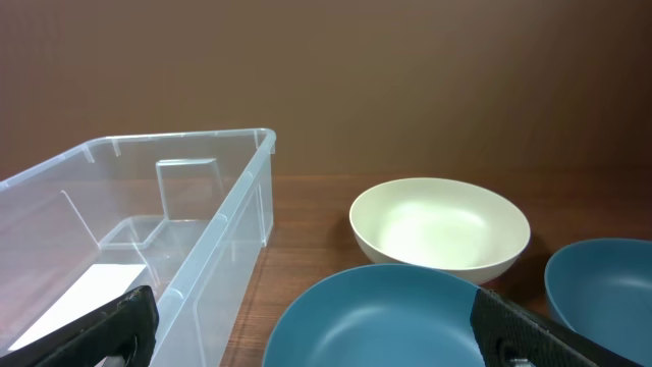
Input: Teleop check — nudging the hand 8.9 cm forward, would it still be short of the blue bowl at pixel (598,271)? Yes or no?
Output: Yes.
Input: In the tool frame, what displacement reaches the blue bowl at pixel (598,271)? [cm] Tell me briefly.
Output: Shift 27.3 cm right, 14.5 cm down and 19.0 cm forward.
